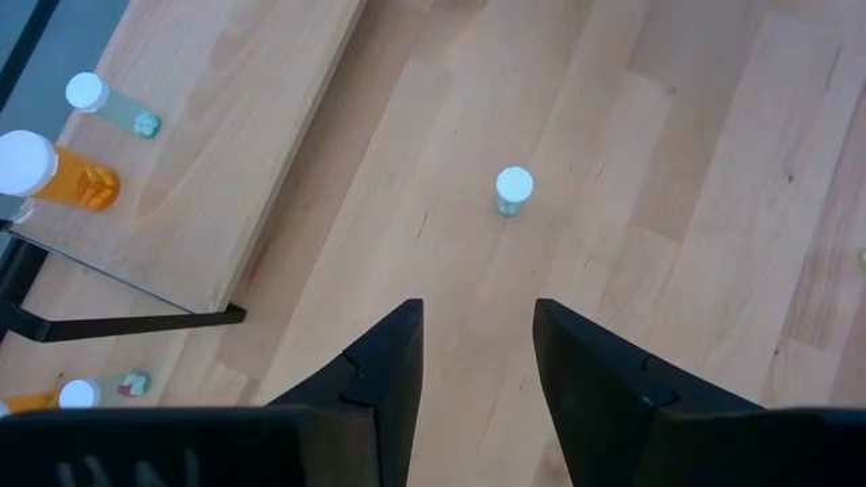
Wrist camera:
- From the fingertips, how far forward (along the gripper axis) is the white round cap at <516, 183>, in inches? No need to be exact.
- Roughly 9in ahead of the tips.
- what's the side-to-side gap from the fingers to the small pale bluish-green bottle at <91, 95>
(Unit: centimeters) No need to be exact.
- Looks like 26cm to the left.
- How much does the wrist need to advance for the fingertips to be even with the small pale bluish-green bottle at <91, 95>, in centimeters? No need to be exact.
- 23cm along the approach axis.
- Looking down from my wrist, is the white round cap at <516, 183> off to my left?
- Nope
